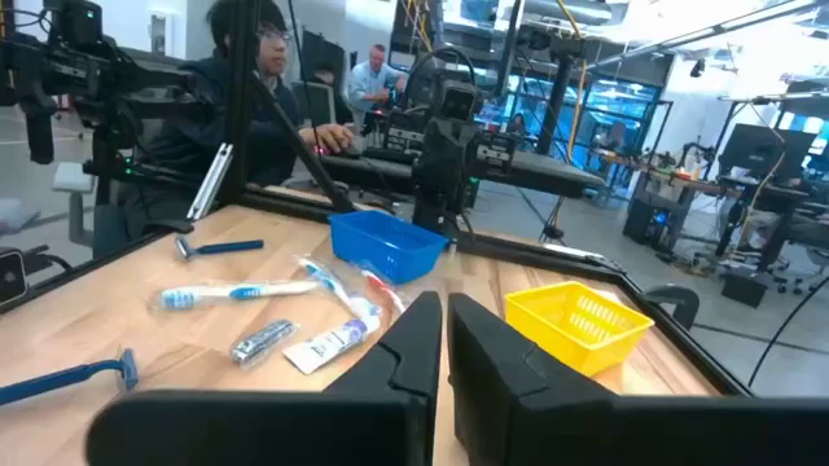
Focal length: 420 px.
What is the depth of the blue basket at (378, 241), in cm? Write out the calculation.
Actual size ≈ 16.0 cm
Edges: (331, 225), (433, 265)
Size in pixels = √((433 - 331)² + (265 - 225)²) = 110 px
Depth = focal length · actual size / size in pixels = 420 · 16.0 / 110 = 61.1 cm
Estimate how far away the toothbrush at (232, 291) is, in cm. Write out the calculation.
Actual size ≈ 15.9 cm
Edges: (162, 301), (307, 281)
Size in pixels = √((307 - 162)² + (301 - 281)²) = 146 px
Depth = focal length · actual size / size in pixels = 420 · 15.9 / 146 = 45.7 cm
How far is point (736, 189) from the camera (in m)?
3.808
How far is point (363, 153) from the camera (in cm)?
112.7
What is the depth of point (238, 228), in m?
0.657
